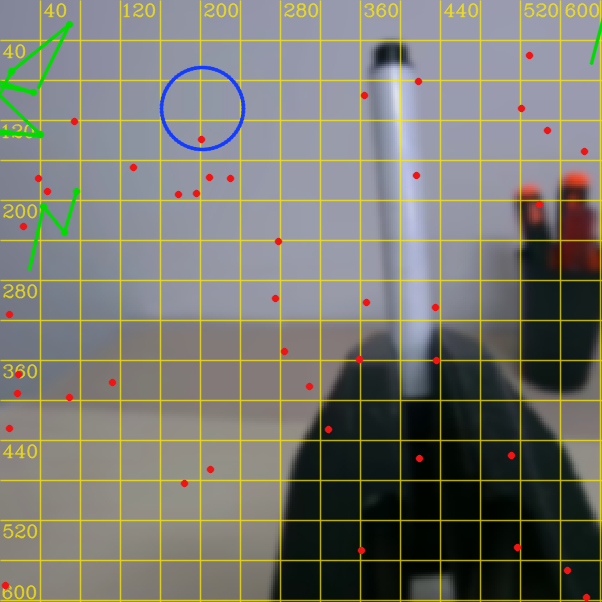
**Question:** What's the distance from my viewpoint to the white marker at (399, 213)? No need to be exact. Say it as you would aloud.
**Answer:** nine centimetres

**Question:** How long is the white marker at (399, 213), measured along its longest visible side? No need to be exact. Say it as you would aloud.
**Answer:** six centimetres

